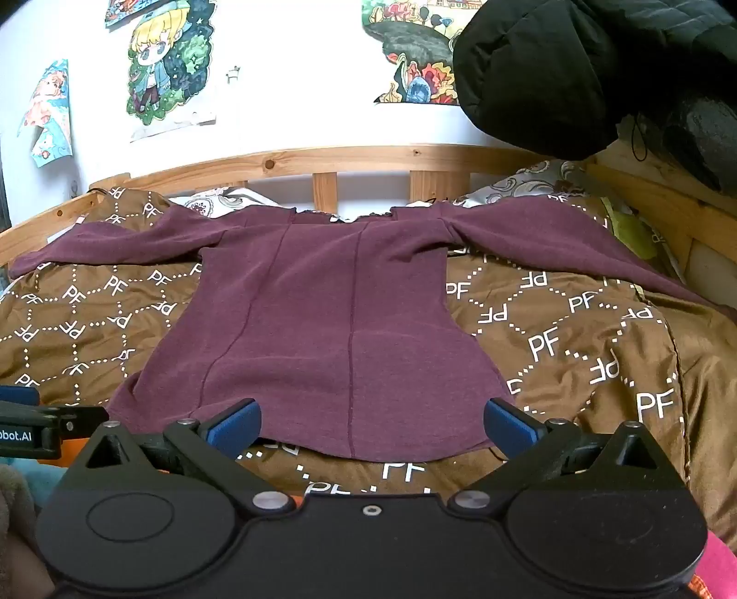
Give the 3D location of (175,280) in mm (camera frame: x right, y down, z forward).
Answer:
(-305, -57, 464)

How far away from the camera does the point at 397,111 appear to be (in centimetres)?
62.0

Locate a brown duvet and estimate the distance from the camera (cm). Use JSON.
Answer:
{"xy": [576, 323], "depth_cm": 29.2}

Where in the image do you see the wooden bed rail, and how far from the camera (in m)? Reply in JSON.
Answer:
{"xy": [323, 161], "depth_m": 0.610}

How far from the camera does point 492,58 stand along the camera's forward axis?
325 millimetres

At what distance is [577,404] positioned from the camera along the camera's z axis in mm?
255

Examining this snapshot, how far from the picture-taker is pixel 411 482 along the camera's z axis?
0.756ft

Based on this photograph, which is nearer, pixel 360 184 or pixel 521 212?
pixel 521 212

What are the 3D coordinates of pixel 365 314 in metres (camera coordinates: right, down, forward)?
(-0.010, -0.003, 0.400)

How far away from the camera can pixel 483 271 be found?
0.421 meters

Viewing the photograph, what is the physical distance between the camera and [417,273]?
433 millimetres

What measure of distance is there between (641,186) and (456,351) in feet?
1.495

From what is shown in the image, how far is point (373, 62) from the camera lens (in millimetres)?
567

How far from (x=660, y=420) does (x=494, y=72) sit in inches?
16.40

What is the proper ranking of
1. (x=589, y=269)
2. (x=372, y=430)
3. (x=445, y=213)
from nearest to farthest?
(x=372, y=430)
(x=589, y=269)
(x=445, y=213)

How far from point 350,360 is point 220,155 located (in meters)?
0.620

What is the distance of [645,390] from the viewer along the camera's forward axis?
19.6 centimetres

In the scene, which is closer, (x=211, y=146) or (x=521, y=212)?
(x=521, y=212)

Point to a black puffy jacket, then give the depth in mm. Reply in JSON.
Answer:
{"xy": [576, 69], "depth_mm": 272}

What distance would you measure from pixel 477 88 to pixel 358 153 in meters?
0.286
